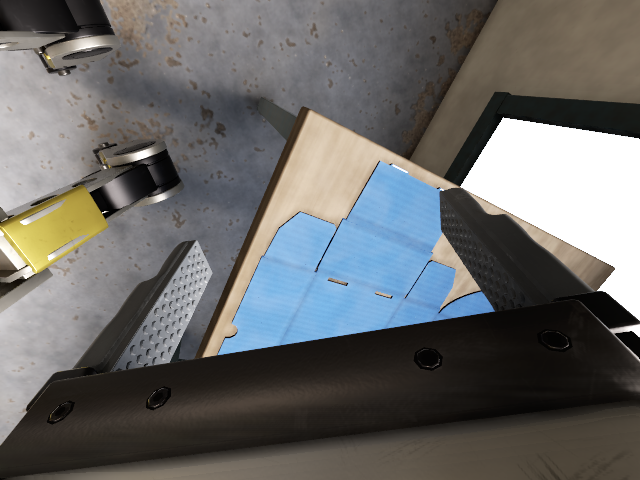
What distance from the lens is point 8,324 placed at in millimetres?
1108

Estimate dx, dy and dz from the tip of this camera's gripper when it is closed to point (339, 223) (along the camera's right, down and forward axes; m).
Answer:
(0.023, -0.016, 0.214)

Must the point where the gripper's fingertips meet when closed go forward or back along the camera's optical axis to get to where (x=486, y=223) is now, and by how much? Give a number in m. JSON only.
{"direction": "back", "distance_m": 0.042}

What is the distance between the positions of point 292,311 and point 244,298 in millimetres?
62

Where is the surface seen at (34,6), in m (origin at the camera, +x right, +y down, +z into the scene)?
(-0.354, -0.290, 0.408)

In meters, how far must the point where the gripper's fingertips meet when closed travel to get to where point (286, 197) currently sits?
0.192

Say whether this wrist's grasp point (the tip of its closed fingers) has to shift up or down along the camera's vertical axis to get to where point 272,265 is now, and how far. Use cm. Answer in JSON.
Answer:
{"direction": "down", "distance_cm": 3.1}

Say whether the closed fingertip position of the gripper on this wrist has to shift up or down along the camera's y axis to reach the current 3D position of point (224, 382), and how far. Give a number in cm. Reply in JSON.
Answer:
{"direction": "down", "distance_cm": 2.9}

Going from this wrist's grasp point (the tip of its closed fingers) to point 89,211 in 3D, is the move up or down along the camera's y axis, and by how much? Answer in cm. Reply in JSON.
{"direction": "up", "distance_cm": 3.7}

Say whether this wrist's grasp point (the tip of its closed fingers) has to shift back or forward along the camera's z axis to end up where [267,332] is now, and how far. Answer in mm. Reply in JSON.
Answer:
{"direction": "forward", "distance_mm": 251}

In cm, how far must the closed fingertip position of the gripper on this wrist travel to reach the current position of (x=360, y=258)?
24.4

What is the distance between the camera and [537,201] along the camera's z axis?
28.36 inches

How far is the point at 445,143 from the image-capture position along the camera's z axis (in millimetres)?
1068

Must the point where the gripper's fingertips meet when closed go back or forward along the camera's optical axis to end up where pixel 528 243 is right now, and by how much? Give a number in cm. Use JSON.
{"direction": "back", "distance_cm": 5.5}

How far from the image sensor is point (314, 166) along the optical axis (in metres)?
0.330

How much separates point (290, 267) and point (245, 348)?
123mm

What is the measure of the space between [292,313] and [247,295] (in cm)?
6.2

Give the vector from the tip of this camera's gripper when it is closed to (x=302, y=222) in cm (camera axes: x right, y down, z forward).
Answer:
(-1.8, -1.6, 19.8)

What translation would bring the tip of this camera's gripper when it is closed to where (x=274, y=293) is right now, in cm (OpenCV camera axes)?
(-5.2, 6.5, 22.9)

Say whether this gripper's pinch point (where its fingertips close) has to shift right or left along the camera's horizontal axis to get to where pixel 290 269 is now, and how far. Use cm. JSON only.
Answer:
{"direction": "left", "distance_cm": 3.2}
